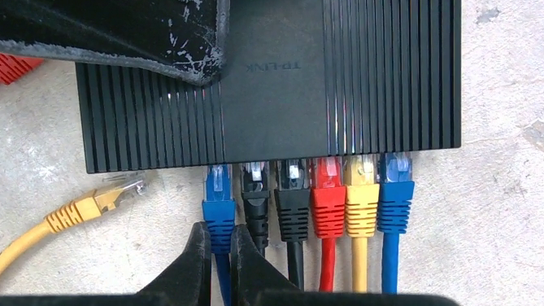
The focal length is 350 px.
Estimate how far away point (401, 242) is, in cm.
16.2
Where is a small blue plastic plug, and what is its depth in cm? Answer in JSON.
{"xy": [218, 195], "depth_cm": 13.8}
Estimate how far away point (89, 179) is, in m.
0.15
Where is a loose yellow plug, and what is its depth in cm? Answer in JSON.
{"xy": [110, 194], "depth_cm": 14.6}
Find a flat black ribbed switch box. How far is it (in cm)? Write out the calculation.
Position in the image: (265, 82)
Edges: (77, 89), (460, 62)
Size in pixels = √((460 - 77)² + (89 - 62)²) = 384 px
True size ≈ 13.8 cm
Distance from the camera = focal length · true size / size in pixels = 350 · 13.8 / 384 = 12.6 cm
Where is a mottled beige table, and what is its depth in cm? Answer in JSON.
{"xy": [509, 261], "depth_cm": 16.6}
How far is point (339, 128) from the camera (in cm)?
12.8
